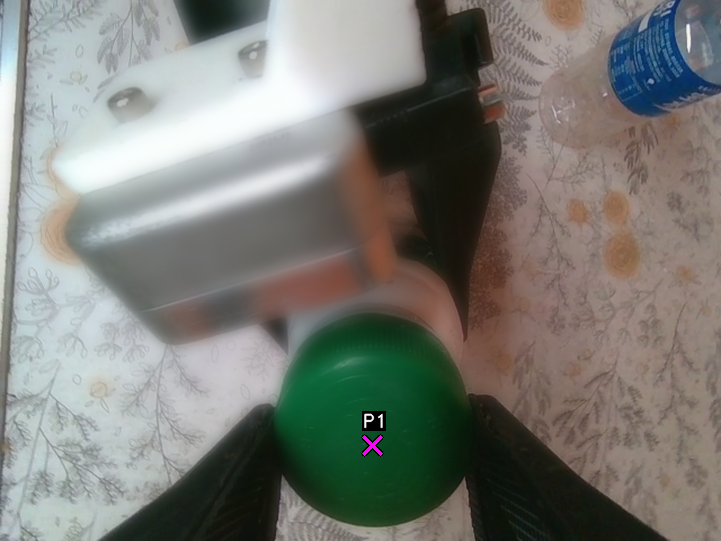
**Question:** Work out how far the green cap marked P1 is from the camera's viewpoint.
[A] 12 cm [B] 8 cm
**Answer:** B

